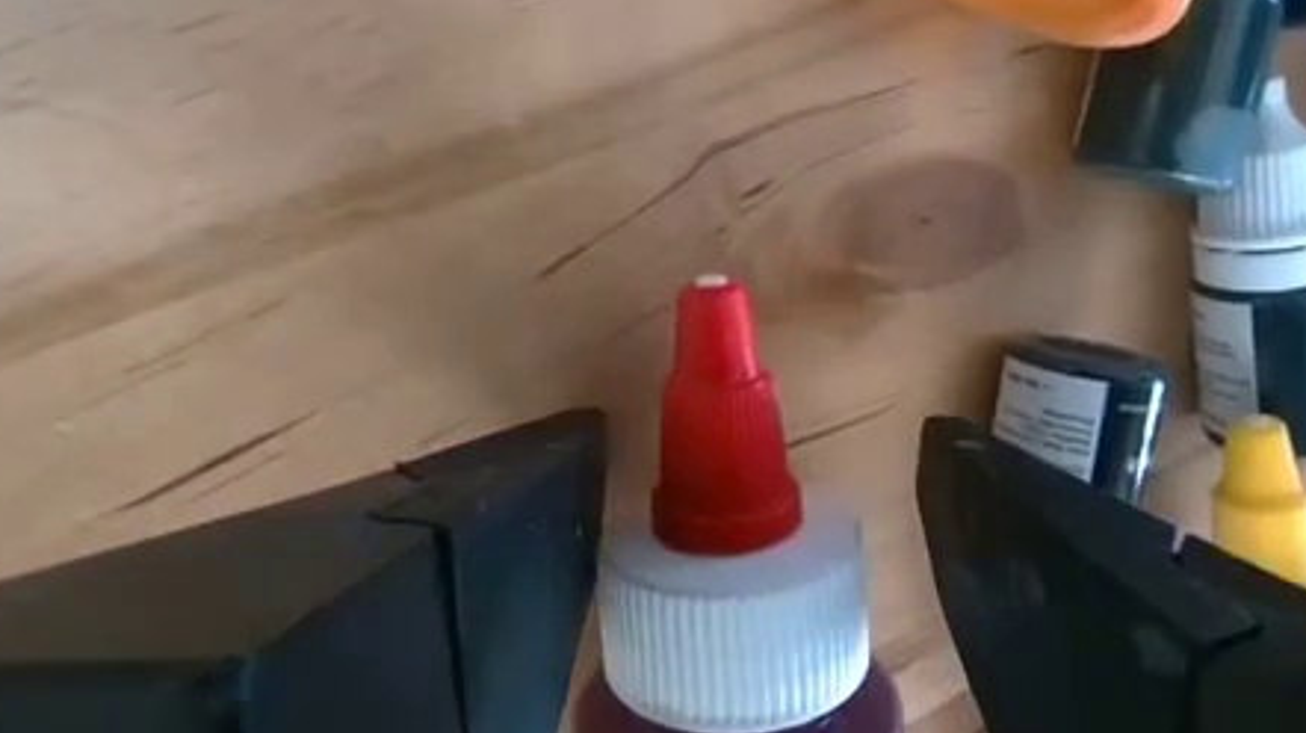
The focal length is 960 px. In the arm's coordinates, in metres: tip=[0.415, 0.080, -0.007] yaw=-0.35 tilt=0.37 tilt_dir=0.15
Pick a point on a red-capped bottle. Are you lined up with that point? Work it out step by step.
Red-capped bottle: at (725, 554)
Spot straight below the gripper: (775, 451)
Offset right in the picture ≈ -0.013 m
Offset up in the picture ≈ -0.002 m
Picture right, in the arm's axes = (cos(yaw), sin(yaw)) = (cos(-0.35), sin(-0.35)) = (0.939, -0.343)
Picture up, in the arm's axes = (-sin(yaw), cos(yaw)) = (0.343, 0.939)
Move = offset right * picture right + offset up * picture up = -0.013 * (0.939, -0.343) + (-0.002) * (0.343, 0.939) = (-0.013, 0.003) m
New position = tip + move = (0.415, 0.080) + (-0.013, 0.003) = (0.402, 0.083) m
Distance to move = sqrt((-0.013)^2 + 0.003^2) = 0.013 m
Lined up (within 0.02 m)? 0.013 < 0.02, so yes
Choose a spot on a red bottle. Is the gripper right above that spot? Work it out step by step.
Red bottle: at (725, 616)
Spot straight below the gripper: (775, 451)
Offset right in the picture ≈ -0.015 m
Offset up in the picture ≈ -0.005 m
Picture right, in the arm's axes = (cos(yaw), sin(yaw)) = (cos(-0.35), sin(-0.35)) = (0.939, -0.343)
Picture up, in the arm's axes = (-sin(yaw), cos(yaw)) = (0.343, 0.939)
Move = offset right * picture right + offset up * picture up = -0.015 * (0.939, -0.343) + (-0.005) * (0.343, 0.939) = (-0.016, 0.000) m
New position = tip + move = (0.415, 0.080) + (-0.016, 0.000) = (0.399, 0.080) m
Distance to move = sqrt((-0.016)^2 + 0.000^2) = 0.016 m
Lined up (within 0.02 m)? 0.016 < 0.02, so yes
